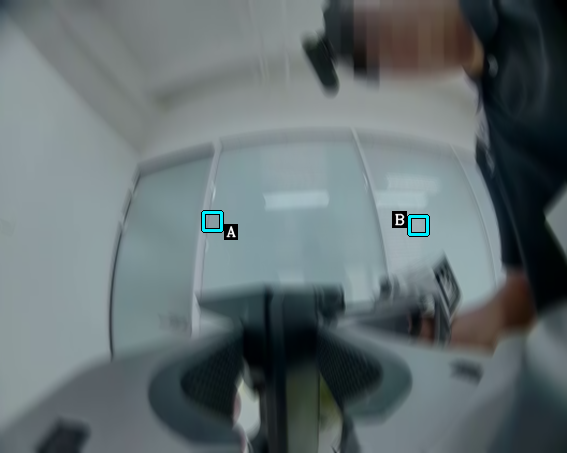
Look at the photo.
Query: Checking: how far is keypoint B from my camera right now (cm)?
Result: It's about 84.4 cm away.
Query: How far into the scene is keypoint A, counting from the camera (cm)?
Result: Looks like 99.5 cm.
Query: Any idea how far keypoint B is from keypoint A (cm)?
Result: My estimate is 130.1 cm.
